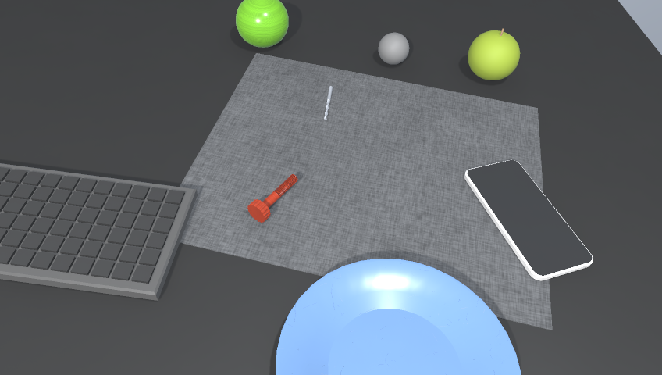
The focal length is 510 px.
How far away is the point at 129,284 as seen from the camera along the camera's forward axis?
18.56 inches

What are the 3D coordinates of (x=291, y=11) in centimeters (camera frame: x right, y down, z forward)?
(-6.4, -28.5, 83.0)

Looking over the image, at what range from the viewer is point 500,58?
2.280ft

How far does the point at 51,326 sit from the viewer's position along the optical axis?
456 millimetres

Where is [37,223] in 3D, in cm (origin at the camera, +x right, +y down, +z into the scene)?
(-29.0, 3.5, 50.5)

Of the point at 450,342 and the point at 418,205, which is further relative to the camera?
the point at 418,205

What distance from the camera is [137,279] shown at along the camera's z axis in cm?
47.2

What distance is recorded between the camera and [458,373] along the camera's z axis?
448mm

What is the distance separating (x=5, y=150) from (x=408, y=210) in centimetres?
46.7

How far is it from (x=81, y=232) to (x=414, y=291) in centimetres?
32.9

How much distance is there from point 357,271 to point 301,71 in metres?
0.344

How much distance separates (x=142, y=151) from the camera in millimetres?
604

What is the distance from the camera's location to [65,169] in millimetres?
577

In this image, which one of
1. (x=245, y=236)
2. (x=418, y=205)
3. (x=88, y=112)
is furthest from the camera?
(x=88, y=112)

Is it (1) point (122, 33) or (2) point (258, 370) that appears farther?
(1) point (122, 33)

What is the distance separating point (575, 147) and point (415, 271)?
315mm

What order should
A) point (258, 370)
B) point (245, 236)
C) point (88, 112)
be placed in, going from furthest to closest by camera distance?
point (88, 112), point (245, 236), point (258, 370)

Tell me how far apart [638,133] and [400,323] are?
0.453 meters

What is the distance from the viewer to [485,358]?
17.72 inches

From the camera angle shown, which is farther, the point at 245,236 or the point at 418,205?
the point at 418,205

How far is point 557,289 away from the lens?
20.38 inches

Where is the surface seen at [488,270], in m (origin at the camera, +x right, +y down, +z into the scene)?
(0.161, 0.085, 0.526)

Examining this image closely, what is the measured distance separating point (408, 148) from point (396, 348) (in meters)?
0.264
